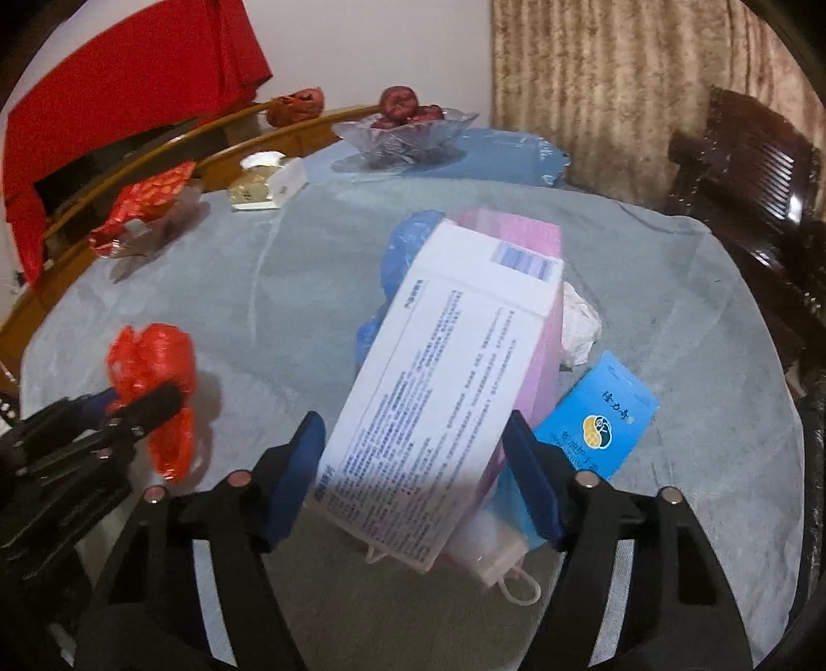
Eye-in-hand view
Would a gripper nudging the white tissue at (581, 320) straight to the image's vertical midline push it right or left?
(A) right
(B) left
(B) left
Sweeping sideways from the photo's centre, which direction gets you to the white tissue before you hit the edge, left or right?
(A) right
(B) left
(A) right
